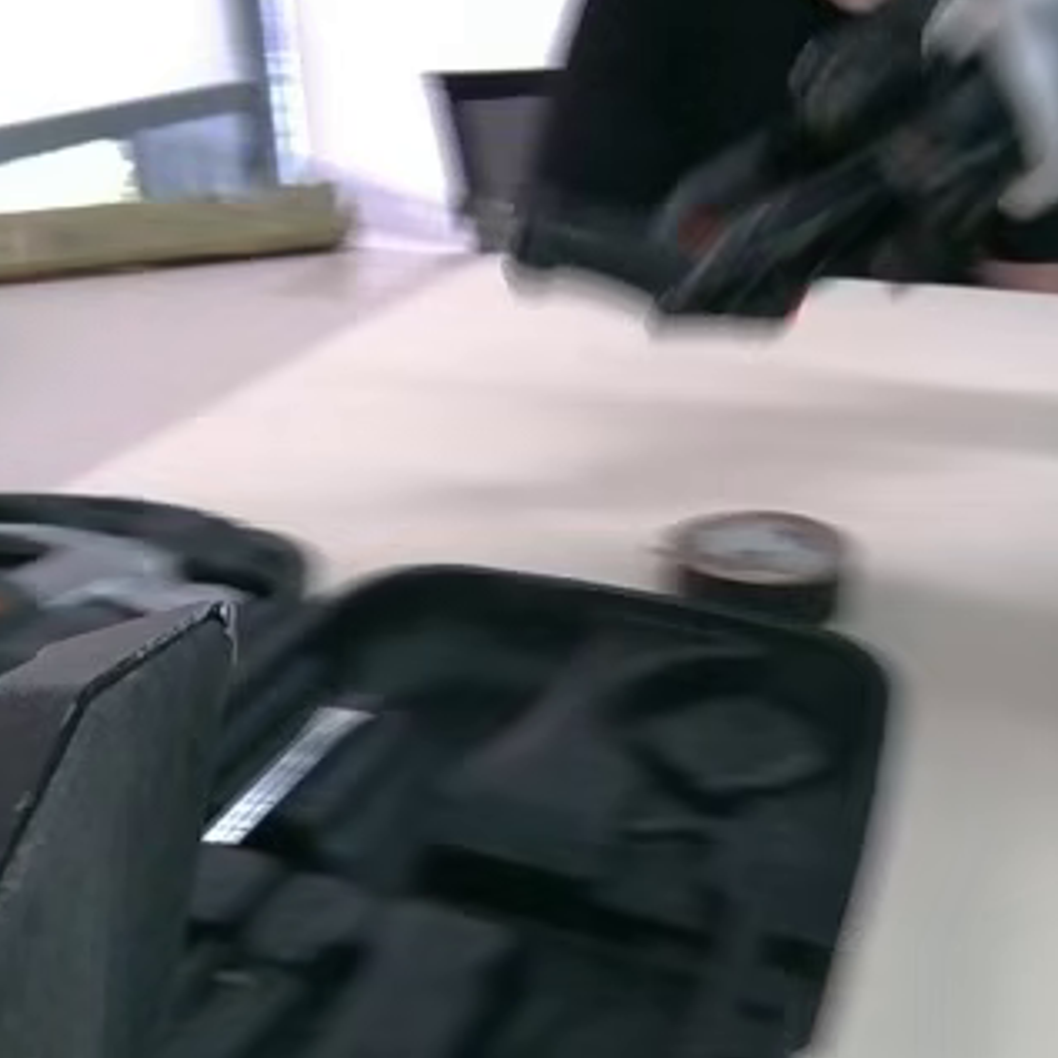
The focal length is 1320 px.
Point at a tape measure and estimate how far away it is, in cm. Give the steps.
Pixel: (775, 562)
Edges: (669, 544), (843, 578)
Apparent span = √((843 - 669)² + (578 - 544)²) = 177 px
Physical span ≈ 4.8 cm
Distance from the camera = focal length · physical span / apparent span = 1320 · 4.8 / 177 = 35.8 cm
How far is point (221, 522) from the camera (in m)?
0.349
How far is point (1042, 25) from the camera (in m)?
0.326
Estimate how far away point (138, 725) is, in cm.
8.3
